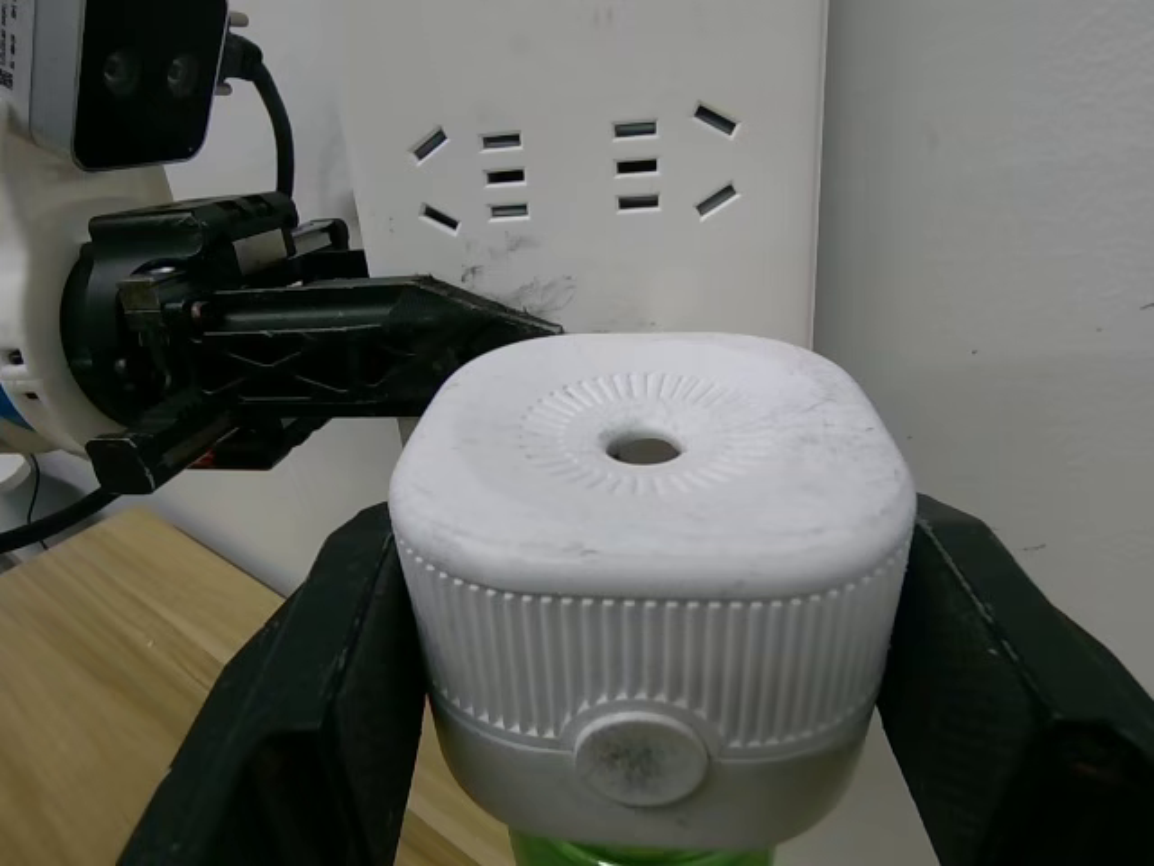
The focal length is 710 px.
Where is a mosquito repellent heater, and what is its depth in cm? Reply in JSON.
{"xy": [648, 540], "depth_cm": 6.4}
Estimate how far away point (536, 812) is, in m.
0.076
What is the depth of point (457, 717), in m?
0.075
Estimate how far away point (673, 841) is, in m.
0.074
